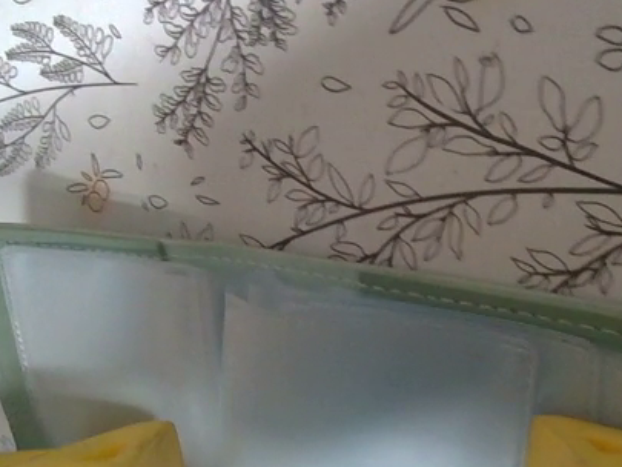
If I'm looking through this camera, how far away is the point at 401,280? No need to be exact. 0.10 meters.
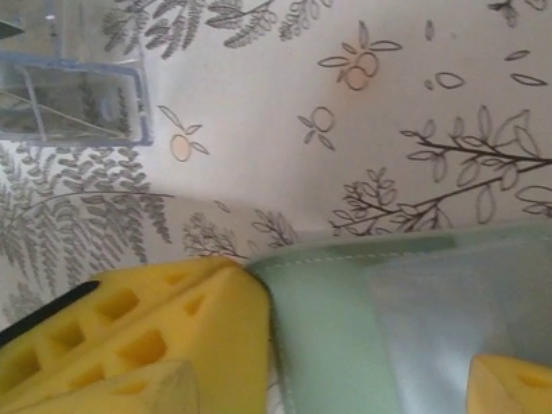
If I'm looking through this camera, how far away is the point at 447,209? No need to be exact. 0.10 meters.
